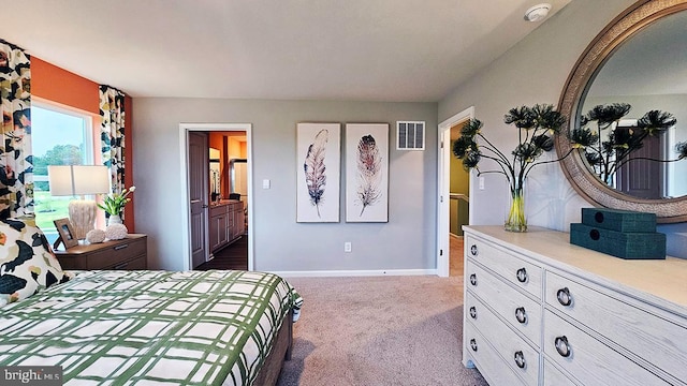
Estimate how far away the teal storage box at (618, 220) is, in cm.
103.5
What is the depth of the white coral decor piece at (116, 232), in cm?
252.7
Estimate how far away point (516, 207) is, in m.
1.610
